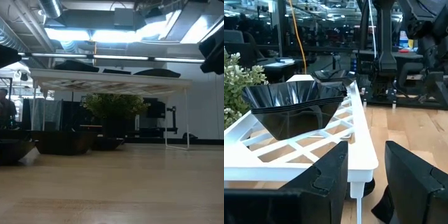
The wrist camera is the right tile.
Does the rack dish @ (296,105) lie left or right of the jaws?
Left.
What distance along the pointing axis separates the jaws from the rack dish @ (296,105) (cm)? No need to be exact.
Approximately 7 centimetres.
